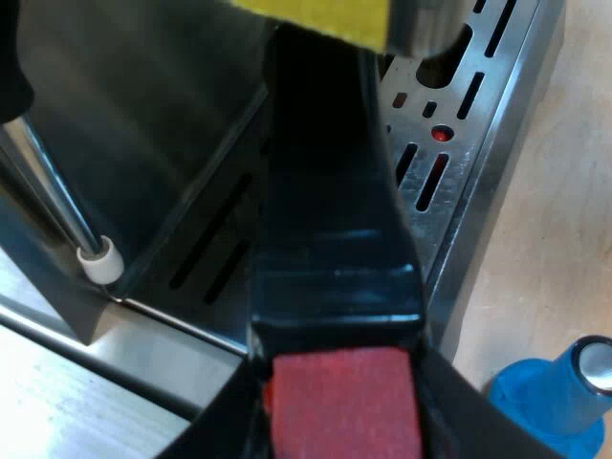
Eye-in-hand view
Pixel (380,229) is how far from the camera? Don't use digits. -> ninety millimetres
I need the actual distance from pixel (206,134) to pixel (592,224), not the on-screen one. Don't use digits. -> two hundred seventeen millimetres
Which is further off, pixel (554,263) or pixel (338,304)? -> pixel (554,263)
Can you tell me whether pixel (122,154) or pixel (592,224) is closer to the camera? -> pixel (122,154)
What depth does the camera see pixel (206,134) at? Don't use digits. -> two hundred fifty-eight millimetres
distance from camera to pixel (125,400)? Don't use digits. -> two hundred sixteen millimetres
